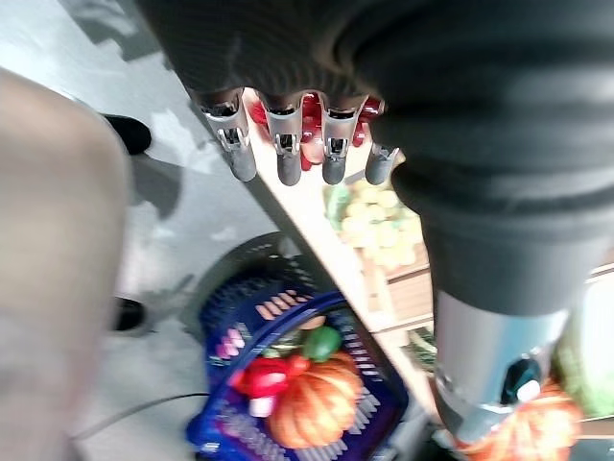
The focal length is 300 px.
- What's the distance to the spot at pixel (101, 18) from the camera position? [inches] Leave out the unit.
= 19.8
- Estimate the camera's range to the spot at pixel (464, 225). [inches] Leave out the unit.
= 2.3
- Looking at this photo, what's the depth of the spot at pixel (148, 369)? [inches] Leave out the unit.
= 28.7
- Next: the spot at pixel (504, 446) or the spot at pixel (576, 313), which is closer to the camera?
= spot at pixel (576, 313)
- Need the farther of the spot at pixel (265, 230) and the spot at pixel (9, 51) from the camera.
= spot at pixel (265, 230)
